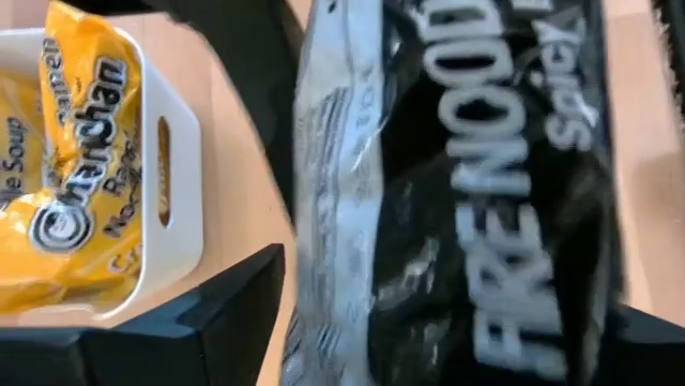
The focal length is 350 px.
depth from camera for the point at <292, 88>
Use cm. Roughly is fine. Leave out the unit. 8
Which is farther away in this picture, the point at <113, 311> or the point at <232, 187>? point at <232, 187>
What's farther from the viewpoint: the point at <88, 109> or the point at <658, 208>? point at <658, 208>
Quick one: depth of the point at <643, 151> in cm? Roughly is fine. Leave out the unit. 24
